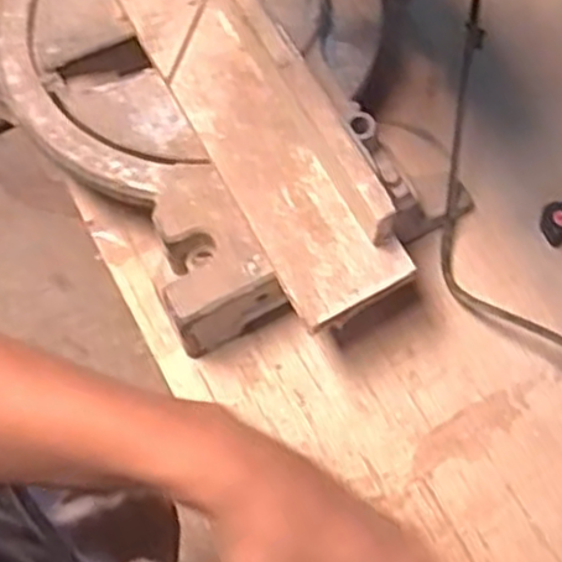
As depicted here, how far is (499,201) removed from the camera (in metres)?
0.684

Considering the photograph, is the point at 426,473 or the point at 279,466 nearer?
the point at 279,466

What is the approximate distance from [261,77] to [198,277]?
0.525ft

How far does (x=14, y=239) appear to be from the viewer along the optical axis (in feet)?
5.309

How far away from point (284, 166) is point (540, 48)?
288mm

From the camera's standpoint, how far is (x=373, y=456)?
62.4 cm

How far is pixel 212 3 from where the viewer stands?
660mm

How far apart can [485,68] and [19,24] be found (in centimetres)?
38.3

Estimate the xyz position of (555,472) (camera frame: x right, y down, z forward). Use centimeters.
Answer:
(19.8, 13.8, 61.0)

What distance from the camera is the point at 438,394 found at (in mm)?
637

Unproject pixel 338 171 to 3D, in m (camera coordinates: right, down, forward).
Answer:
(0.039, -0.074, 0.569)

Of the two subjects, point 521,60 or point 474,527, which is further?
point 521,60

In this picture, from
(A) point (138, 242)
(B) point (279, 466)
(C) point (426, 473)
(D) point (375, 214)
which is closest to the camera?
(B) point (279, 466)

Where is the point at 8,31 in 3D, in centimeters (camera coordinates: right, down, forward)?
(-20.9, -19.4, 67.5)

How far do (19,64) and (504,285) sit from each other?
41.1 centimetres

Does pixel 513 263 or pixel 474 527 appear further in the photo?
pixel 513 263

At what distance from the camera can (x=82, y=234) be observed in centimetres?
160.1

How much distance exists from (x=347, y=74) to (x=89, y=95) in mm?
197

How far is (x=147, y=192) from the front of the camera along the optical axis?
2.050 feet

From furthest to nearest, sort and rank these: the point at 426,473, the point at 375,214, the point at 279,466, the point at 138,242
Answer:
the point at 138,242
the point at 426,473
the point at 375,214
the point at 279,466

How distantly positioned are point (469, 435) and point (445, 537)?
0.240ft

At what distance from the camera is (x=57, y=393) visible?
35.8cm

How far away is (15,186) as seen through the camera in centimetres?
157.9
